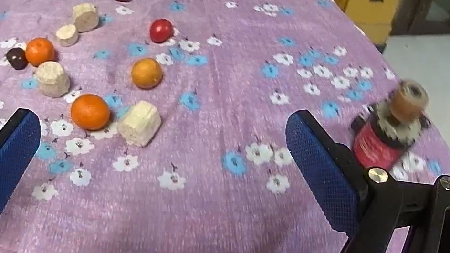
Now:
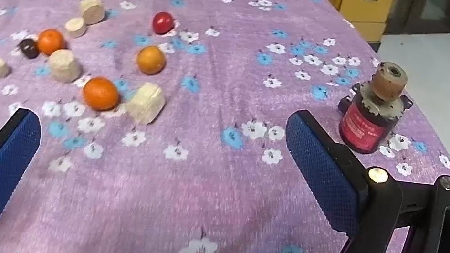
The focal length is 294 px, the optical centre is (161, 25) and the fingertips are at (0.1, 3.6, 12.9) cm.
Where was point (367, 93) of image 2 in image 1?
[383, 113]
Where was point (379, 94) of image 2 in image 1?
[396, 115]
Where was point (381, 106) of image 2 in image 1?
[397, 128]
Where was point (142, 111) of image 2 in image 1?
[135, 134]
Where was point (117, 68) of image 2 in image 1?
[110, 82]
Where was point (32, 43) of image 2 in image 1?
[20, 53]
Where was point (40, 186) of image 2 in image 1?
[22, 215]
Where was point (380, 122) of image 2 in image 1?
[396, 145]
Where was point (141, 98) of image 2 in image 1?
[135, 118]
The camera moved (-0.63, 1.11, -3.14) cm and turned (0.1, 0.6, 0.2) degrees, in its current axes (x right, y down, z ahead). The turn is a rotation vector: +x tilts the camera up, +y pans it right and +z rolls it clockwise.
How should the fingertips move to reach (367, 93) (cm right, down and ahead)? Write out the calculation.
Same point in image 1: (383, 113)
Lens distortion: too large to triangulate
Depth by eye ≈ 22.2 cm
Right of the camera ≈ 19.4 cm
Down from the camera ≈ 6.4 cm
Offset = (right, down, depth) − fingertips = (19.4, 6.4, 22.2) − (0.1, 3.6, 12.9) = (19.3, 2.8, 9.3) cm
Would the fingertips close on that exact spot? no
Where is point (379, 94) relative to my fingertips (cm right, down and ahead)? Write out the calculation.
Same point in image 1: (396, 115)
Lens distortion: too large to triangulate
Depth by eye ≈ 20.1 cm
Right of the camera ≈ 19.2 cm
Down from the camera ≈ 6.1 cm
Offset = (right, down, depth) − fingertips = (19.2, 6.1, 20.1) − (0.1, 3.6, 12.9) = (19.1, 2.5, 7.2) cm
Would the fingertips close on that exact spot? no
